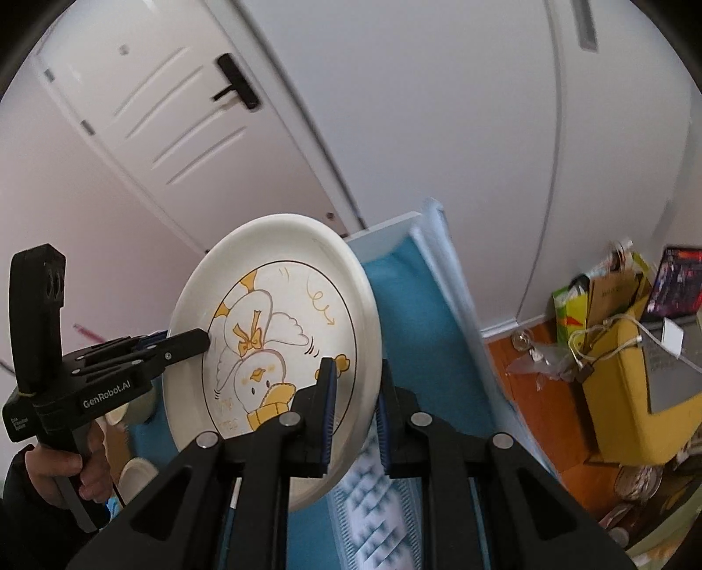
Question: Of the surface at (385, 383) and the surface at (391, 446), which lies nearer to the camera?
A: the surface at (391, 446)
B: the surface at (385, 383)
Answer: A

Question: Can you tell me whether the surface at (561, 311) or the surface at (186, 251) is closer to the camera?
A: the surface at (186, 251)
B: the surface at (561, 311)
Answer: B

Question: Which of the surface at (401, 340) and the surface at (228, 391) is at the front, depth-wise?
A: the surface at (228, 391)
B: the surface at (401, 340)
Answer: A

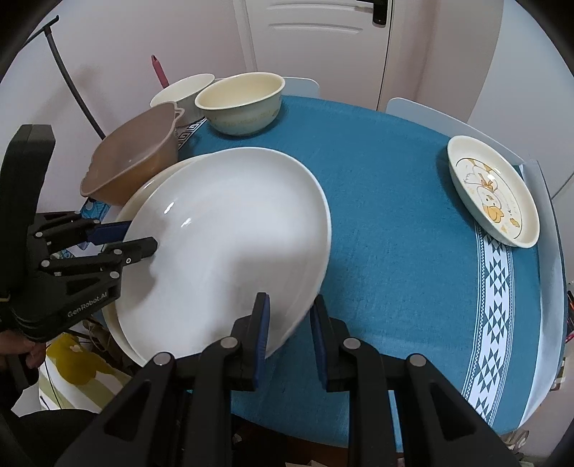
Question: Of the surface at (406, 142) and the blue tablecloth at (387, 223), which lies nearer to the camera?
A: the surface at (406, 142)
B: the blue tablecloth at (387, 223)
Answer: B

Question: Can you tell me whether the surface at (188, 281) or the surface at (342, 254) is closer to the camera?
A: the surface at (188, 281)
B: the surface at (342, 254)
Answer: A

Question: Which of the surface at (141, 195) and the surface at (170, 349) is at the front, depth-wise?
A: the surface at (170, 349)
B: the surface at (141, 195)
Answer: A

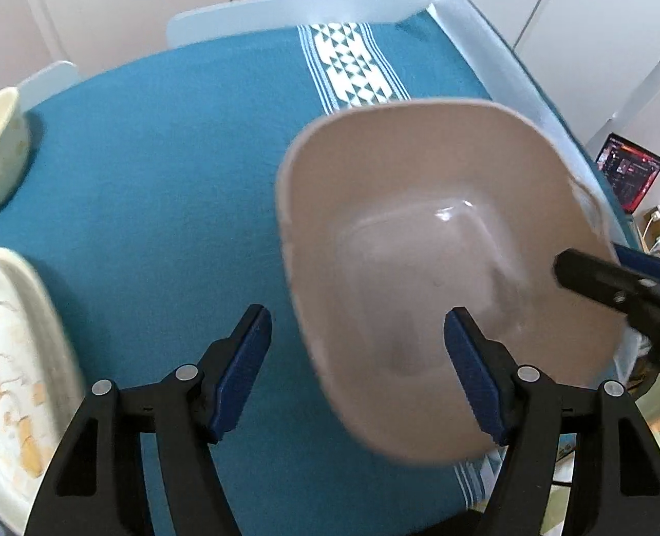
Question: Which of the teal tablecloth at (163, 162) and the surface at (353, 324) is at the front, depth-wise?
A: the teal tablecloth at (163, 162)
B: the surface at (353, 324)
Answer: B

